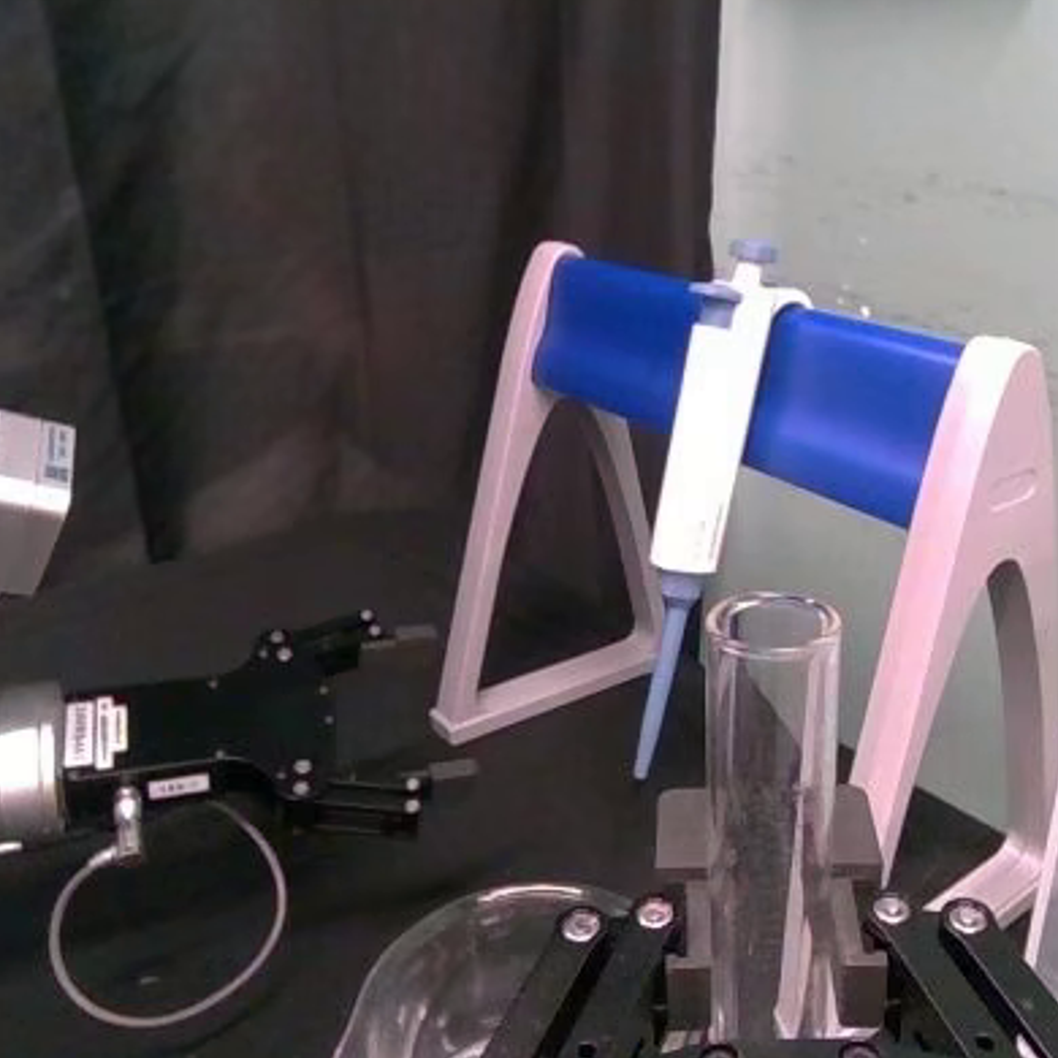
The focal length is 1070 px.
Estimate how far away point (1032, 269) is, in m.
0.771
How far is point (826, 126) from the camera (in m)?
0.867
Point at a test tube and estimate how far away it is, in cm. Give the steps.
Pixel: (766, 872)
Edges: (709, 817), (831, 817)
Span in pixels = 831 - 709 = 122 px
Actual span: about 1.6 cm
Distance = focal length * actual span / span in pixels = 1070 * 1.6 / 122 = 14.0 cm
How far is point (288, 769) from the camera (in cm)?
40.9
